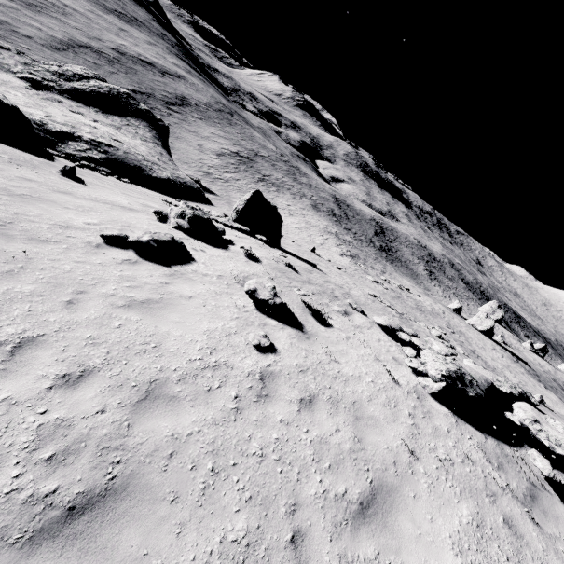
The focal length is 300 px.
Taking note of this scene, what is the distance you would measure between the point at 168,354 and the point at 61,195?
8.17 meters

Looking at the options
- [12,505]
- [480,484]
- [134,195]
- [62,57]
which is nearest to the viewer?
[12,505]

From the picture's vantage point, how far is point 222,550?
3.79 meters

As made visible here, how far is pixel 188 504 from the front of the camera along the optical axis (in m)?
4.02

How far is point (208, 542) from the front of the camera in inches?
149

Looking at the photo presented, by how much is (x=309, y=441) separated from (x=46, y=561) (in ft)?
12.4

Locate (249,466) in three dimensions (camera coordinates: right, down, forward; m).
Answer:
(-0.51, 2.92, 4.71)

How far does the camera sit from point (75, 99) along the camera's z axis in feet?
103

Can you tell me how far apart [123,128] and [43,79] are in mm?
8080

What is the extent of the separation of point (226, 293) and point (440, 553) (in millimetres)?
6950

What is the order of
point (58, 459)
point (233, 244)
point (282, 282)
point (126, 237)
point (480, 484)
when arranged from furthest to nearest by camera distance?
point (233, 244) → point (282, 282) → point (126, 237) → point (480, 484) → point (58, 459)

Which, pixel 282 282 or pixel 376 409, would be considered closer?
pixel 376 409

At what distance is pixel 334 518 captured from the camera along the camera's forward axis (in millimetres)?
4611

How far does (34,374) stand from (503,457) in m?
9.71

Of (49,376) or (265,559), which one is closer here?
(265,559)

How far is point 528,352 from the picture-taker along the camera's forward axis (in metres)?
63.8

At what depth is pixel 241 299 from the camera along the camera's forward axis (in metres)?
8.60

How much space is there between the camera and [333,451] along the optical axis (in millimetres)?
5506

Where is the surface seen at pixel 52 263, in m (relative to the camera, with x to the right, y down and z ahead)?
(-5.34, -0.44, 7.05)

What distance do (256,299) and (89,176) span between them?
12772 millimetres

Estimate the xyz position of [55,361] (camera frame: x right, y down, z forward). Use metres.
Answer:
(-3.72, 1.30, 4.96)

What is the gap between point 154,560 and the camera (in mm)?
3474

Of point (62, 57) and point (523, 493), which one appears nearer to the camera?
point (523, 493)
